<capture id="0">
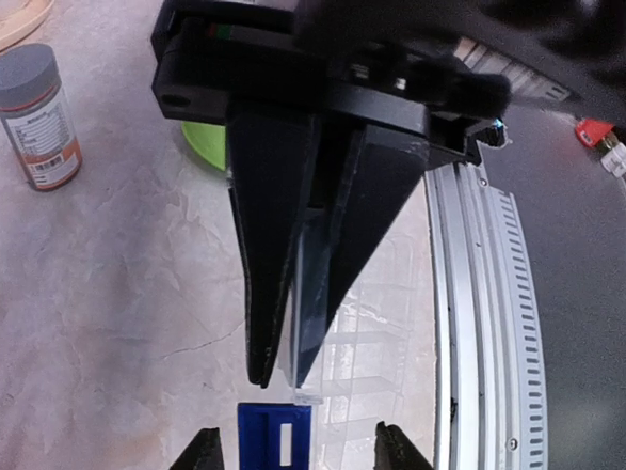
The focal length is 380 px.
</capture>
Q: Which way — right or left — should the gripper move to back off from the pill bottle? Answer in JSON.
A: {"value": "right"}
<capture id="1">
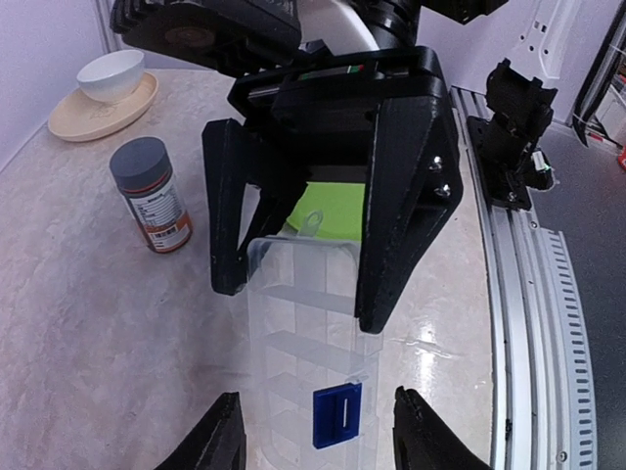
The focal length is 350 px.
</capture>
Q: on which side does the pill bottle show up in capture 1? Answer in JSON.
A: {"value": "left"}
